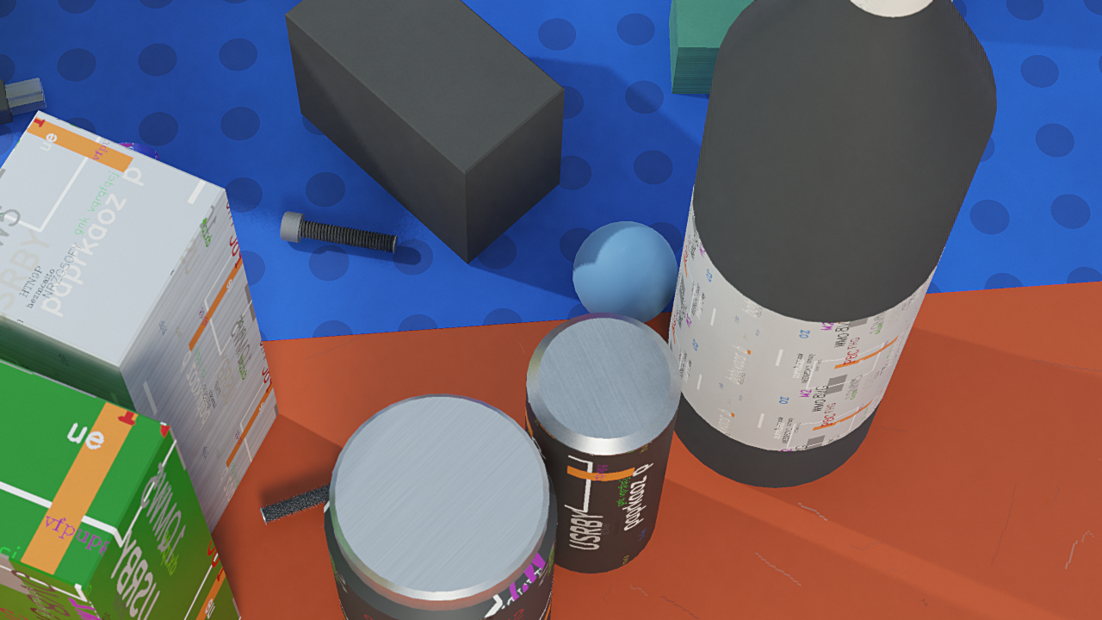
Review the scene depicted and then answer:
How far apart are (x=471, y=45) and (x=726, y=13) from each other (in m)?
0.12

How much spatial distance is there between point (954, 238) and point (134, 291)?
0.38 metres

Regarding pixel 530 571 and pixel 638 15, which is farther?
pixel 638 15

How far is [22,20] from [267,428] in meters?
0.23

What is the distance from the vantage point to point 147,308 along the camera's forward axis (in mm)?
668

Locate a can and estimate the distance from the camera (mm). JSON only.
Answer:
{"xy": [603, 434], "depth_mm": 712}

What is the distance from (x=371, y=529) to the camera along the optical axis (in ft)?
2.24

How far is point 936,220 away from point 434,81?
0.813ft

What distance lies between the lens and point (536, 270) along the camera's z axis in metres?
0.89

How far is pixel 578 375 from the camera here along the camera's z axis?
2.365 feet

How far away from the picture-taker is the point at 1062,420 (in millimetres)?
863

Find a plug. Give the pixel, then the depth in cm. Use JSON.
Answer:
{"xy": [20, 98], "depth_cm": 90.6}

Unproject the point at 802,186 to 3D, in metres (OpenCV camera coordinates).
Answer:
(0.076, -0.037, 0.636)

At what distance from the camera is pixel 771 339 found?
727 mm

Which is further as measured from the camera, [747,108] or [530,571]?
[530,571]

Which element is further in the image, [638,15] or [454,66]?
[638,15]

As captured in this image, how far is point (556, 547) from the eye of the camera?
809 mm

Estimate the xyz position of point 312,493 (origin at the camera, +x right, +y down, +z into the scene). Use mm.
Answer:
(-93, 72, 831)

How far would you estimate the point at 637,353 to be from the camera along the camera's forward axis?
725 millimetres
